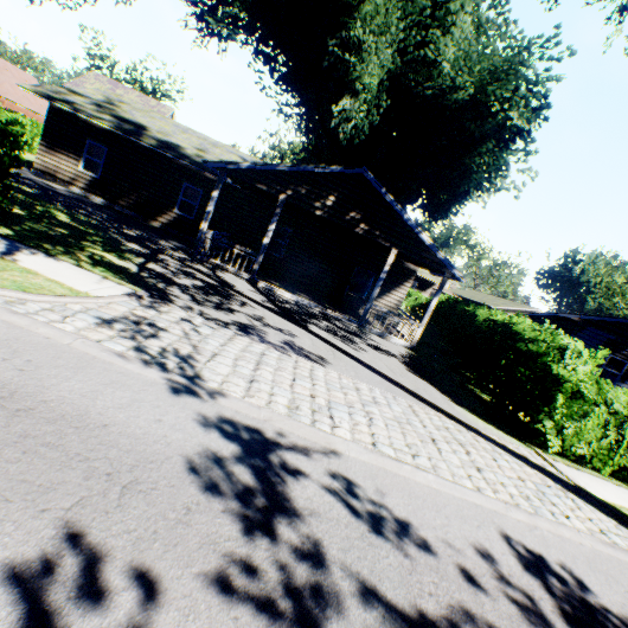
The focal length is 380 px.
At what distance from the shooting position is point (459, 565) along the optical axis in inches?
150

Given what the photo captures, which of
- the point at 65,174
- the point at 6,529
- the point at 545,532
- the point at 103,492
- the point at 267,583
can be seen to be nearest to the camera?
the point at 6,529

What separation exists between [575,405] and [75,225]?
15.2 meters

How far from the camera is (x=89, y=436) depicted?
11.6 ft

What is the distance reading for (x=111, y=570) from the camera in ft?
7.99

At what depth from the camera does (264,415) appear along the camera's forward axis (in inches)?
208

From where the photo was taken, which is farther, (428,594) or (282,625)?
(428,594)

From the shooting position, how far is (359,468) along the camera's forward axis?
4.92 m

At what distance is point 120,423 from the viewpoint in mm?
3897

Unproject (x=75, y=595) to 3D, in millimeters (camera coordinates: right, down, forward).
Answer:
(-1411, 1673, 2218)

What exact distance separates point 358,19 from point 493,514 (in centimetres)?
2575

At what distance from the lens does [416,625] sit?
9.57ft

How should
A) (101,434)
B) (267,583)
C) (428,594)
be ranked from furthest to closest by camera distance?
1. (101,434)
2. (428,594)
3. (267,583)

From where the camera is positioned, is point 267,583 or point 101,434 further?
point 101,434

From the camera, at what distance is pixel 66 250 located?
927 centimetres

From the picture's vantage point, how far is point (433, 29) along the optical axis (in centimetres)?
2471

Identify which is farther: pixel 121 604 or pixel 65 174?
pixel 65 174

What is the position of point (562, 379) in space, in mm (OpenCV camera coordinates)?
(6195, 1659, 9134)

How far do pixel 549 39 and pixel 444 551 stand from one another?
75.2 ft

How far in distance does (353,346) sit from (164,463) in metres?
9.06

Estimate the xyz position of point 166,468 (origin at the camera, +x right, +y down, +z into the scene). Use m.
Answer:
(-1.37, 1.46, 3.53)

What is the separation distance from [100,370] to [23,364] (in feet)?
2.46

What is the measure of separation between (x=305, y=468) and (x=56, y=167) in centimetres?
2226
